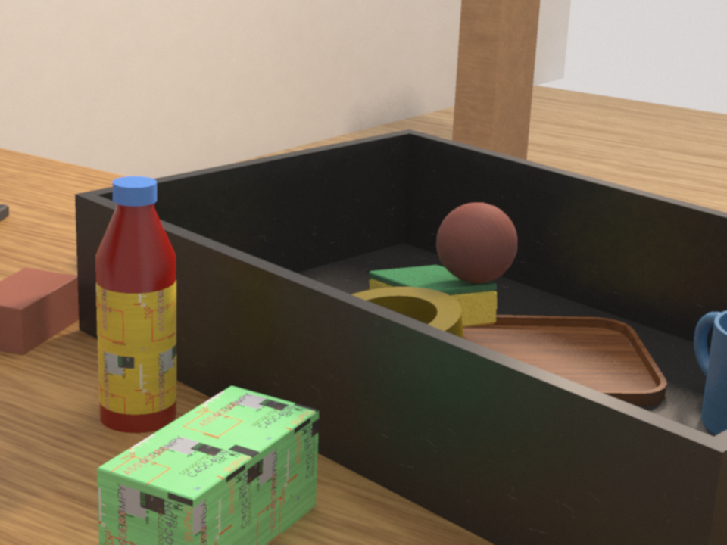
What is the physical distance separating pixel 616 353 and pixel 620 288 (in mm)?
101

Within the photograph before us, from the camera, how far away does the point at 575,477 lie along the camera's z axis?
764mm

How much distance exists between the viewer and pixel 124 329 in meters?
0.919

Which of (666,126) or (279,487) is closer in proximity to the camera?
(279,487)

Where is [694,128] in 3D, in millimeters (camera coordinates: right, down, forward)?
(1311, -572, 5250)

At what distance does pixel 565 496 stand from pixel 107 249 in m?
0.357

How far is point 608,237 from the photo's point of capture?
118.9 cm

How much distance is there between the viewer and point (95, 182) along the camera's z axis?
5.091ft

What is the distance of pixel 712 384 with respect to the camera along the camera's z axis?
38.43 inches

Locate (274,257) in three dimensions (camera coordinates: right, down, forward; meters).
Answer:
(-0.084, -0.014, 1.248)

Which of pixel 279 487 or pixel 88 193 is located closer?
pixel 279 487

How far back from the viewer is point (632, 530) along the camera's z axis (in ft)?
2.433

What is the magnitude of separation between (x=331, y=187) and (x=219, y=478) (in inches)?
22.46

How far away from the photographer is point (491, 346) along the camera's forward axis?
1.112 m

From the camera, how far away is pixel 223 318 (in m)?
0.974

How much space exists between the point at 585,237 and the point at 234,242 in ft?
1.051

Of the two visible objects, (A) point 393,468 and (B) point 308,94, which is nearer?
(A) point 393,468
